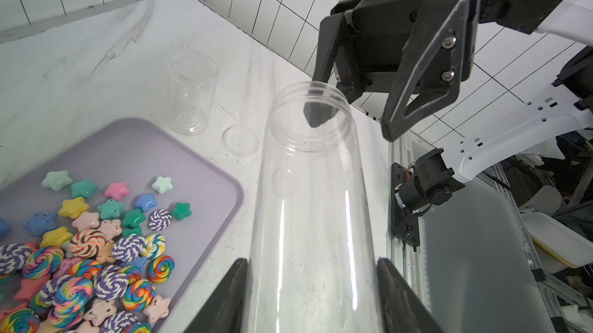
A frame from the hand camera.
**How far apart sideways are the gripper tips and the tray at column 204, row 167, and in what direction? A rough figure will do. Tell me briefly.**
Best guess: 7 in to the left.

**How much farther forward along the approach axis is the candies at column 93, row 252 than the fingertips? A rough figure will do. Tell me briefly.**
Around 4 in forward.

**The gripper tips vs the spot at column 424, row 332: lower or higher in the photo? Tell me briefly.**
In the photo, the gripper tips appear higher than the spot at column 424, row 332.

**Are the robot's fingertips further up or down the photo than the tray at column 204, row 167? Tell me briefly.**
The robot's fingertips are further down in the photo.

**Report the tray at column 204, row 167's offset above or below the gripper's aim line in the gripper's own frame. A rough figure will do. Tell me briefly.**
It's 4 in down.

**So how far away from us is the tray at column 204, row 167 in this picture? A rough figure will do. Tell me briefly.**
It's about 14 in away.

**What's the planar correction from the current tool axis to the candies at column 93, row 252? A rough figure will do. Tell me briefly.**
Go 9 in to the left and 4 in down.

